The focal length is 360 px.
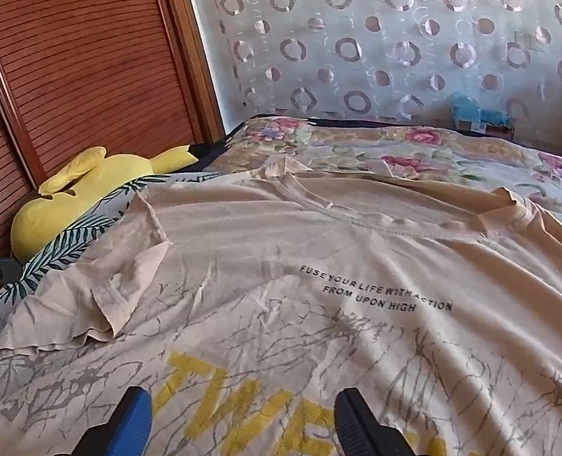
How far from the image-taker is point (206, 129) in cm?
135.8

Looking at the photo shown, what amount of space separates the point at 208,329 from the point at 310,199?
0.16 metres

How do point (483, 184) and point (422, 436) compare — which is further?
point (483, 184)

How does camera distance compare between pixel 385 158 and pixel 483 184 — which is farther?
pixel 385 158

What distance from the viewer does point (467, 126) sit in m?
1.51

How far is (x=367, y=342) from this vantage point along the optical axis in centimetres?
19.1

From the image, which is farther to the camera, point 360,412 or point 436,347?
point 436,347

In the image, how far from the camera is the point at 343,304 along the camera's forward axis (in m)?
0.22

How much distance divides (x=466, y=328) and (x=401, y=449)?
0.14 m

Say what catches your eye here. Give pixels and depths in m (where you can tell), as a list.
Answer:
- yellow lettering (249, 425)
- folded sleeve (90, 303): 0.254 m

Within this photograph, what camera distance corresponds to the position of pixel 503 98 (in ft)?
4.81

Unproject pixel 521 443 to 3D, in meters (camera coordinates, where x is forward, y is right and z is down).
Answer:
(0.119, 0.117, 0.090)

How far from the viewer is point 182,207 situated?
367mm

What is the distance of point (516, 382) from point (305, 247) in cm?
17.8

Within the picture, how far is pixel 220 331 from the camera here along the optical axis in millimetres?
216

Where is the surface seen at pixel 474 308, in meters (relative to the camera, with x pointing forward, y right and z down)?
(0.197, 0.121, 0.043)

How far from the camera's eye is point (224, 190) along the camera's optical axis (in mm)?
366

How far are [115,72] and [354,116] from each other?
130.2 centimetres
